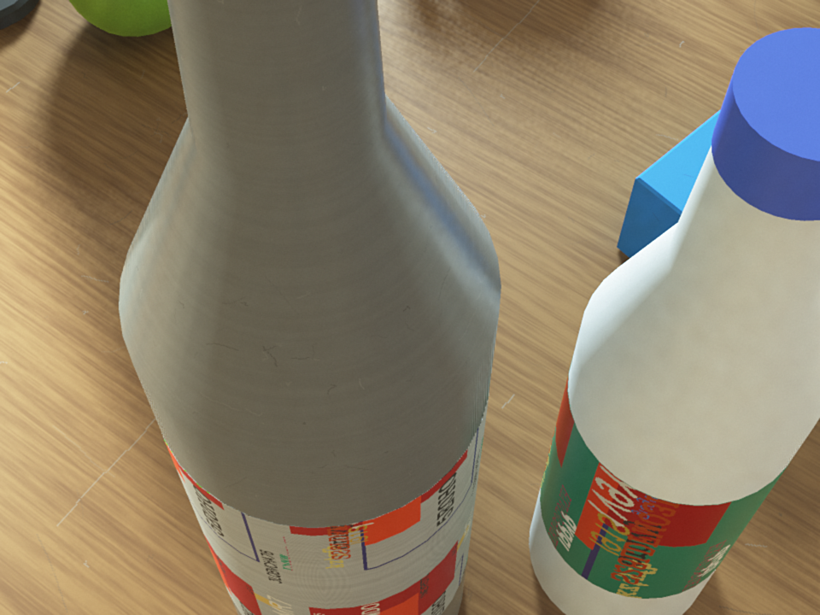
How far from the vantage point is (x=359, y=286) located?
201 mm

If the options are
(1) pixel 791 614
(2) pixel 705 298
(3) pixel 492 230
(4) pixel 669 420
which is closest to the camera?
(2) pixel 705 298

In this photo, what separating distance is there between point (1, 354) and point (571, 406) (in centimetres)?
23.7

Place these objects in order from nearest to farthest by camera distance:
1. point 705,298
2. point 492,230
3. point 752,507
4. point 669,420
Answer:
point 705,298
point 669,420
point 752,507
point 492,230

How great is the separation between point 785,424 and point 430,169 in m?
0.11

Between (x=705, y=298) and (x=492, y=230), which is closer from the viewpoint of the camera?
(x=705, y=298)

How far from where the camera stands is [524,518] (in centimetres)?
41.1

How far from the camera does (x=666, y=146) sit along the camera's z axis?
1.615 ft

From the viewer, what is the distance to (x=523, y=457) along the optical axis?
0.42 m

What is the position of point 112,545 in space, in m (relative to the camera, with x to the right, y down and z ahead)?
(-0.100, 0.080, 0.406)

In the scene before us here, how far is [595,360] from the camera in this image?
0.915ft

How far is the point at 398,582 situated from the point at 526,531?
0.12 meters

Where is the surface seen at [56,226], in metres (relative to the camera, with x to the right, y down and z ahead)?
(-0.138, -0.032, 0.471)

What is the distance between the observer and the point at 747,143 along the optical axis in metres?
0.21

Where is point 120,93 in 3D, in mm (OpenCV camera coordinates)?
(-122, -90, 506)

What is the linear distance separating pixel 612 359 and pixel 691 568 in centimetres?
9.4

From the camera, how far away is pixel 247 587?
309 millimetres

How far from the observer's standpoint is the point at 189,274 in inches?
8.07

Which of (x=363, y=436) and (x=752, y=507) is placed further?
(x=752, y=507)

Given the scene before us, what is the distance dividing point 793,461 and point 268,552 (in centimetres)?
22.4

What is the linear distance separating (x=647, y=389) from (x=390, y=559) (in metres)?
0.07

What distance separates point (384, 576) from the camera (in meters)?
0.29
